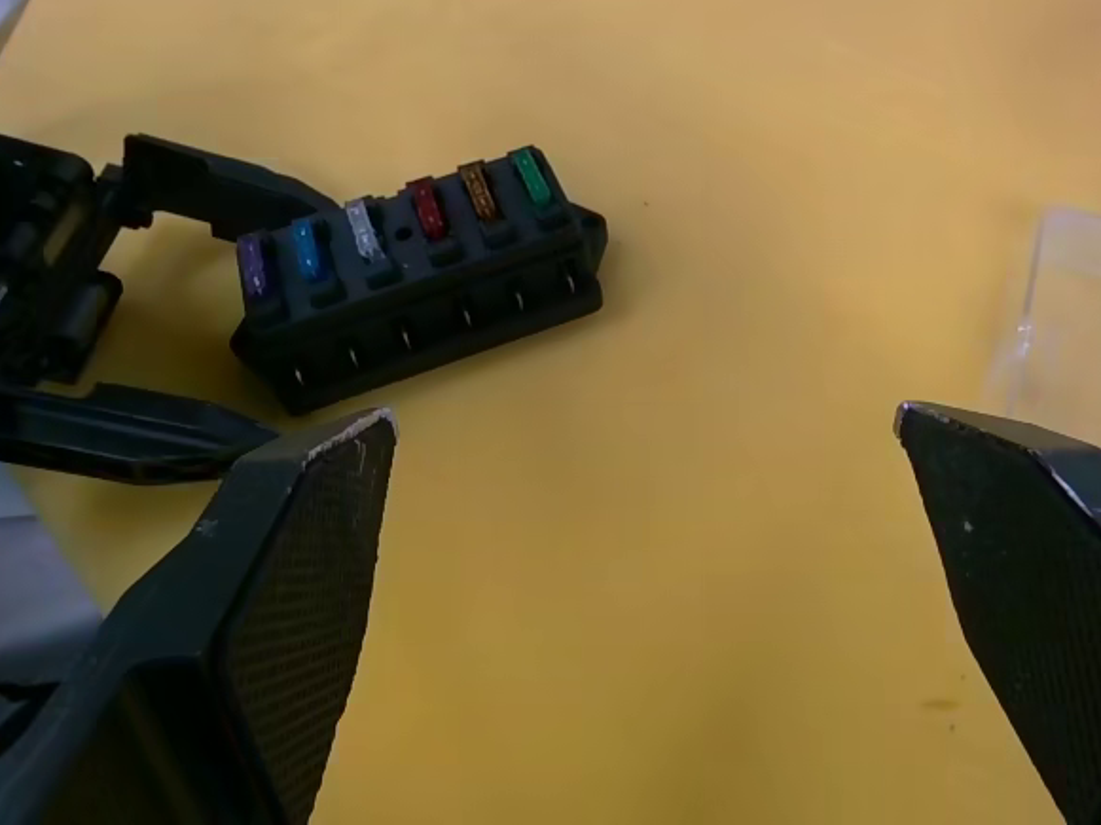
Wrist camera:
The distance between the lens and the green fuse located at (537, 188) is 204 millimeters.
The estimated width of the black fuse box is 49 millimeters.
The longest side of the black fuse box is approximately 106 millimeters.
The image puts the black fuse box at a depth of 195 millimeters.
